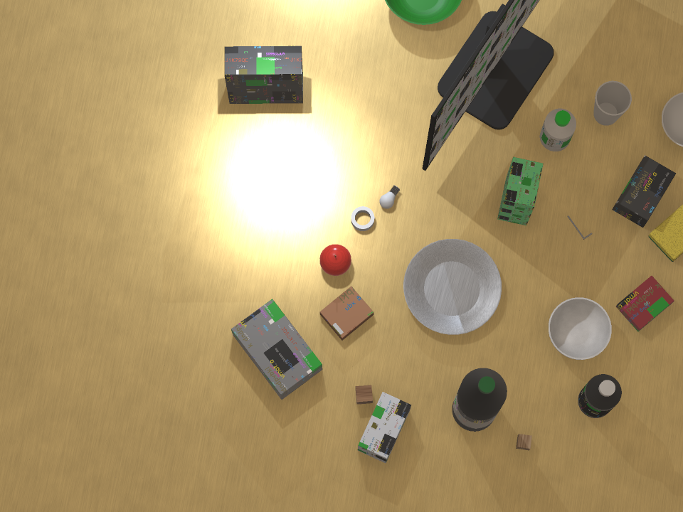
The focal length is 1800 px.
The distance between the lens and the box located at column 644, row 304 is 11.8 feet.
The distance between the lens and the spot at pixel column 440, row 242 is 11.9 feet.
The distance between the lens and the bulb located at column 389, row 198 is 11.9 feet.
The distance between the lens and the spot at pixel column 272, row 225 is 12.0 feet.
